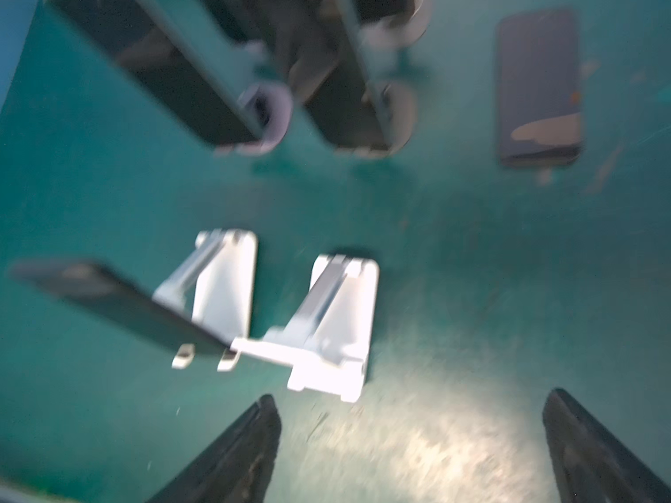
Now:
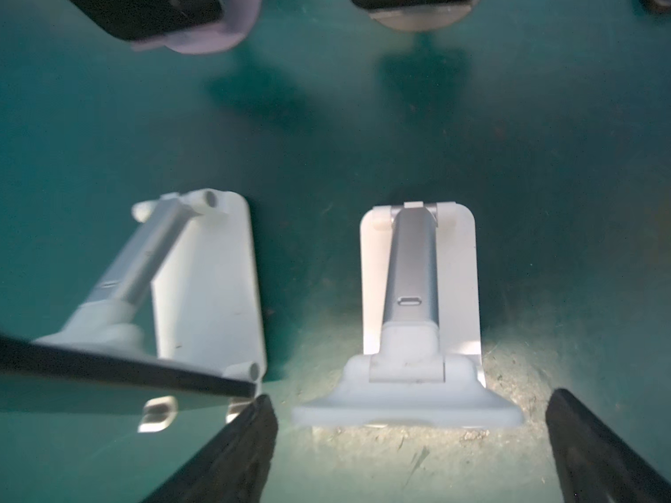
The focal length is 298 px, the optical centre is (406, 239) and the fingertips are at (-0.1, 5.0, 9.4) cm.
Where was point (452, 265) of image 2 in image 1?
[360, 297]
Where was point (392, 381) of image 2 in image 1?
[283, 342]
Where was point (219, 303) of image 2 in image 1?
[229, 298]
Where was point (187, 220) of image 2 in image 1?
[221, 247]
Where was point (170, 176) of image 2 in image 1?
[220, 218]
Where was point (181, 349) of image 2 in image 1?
[203, 320]
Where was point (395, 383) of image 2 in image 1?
[281, 344]
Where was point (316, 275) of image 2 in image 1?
[286, 291]
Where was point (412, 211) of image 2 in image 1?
[336, 262]
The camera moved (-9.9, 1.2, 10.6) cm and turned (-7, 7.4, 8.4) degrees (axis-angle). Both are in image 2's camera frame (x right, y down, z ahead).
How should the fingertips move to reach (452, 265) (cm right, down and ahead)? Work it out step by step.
Match in image 1: (360, 297)
Lens distortion: small
Without the rotation = (360, 297) rotated by (7, -7.4, -8.4) degrees = (327, 270)
Parallax in x = 327 − 452 = -125 px
Pixels from centre = 327 − 406 = -79 px
Depth = (focal length × move right − pixels from centre × move ahead) ÷ parallax = (298 × (-9.9) − (-79) × 10.6) ÷ (-125) = (-2950.2 − (-837.4)) ÷ (-125) = -2112.8 ÷ (-125) = 16.9 cm
Right of the camera = (x − centre x) × depth ÷ focal length = (452 − 406) × 16.9 ÷ 298 = 2.6 cm
Down from the camera = (y − centre y) × depth ÷ focal length = (265 − 239) × 16.9 ÷ 298 = 1.5 cm
From the fingertips = (right, down, depth) − fingertips = (2.6, 1.5, 16.9) − (-0.1, 5.0, 9.4) = (2.7, -3.5, 7.5) cm
Would the fingertips close on that exact spot? no
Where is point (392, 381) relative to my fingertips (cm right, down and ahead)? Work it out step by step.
Match in image 1: (283, 342)
Lens distortion: small
Without the rotation = (283, 342) rotated by (7, -7.4, -8.4) degrees = (256, 327)
Parallax in x = 256 − 392 = -136 px
Pixels from centre = 256 − 406 = -150 px
Depth = (focal length × move right − pixels from centre × move ahead) ÷ parallax = (298 × (-9.9) − (-150) × 10.6) ÷ (-136) = (-2950.2 − (-1590)) ÷ (-136) = -1360.2 ÷ (-136) = 10.0 cm
Right of the camera ≈ -0.5 cm
Down from the camera ≈ 4.5 cm
From the fingertips = (right, down, depth) − fingertips = (-0.5, 4.5, 10.0) − (-0.1, 5.0, 9.4) = (-0.4, -0.5, 0.6) cm
Would the fingertips close on that exact spot? maybe
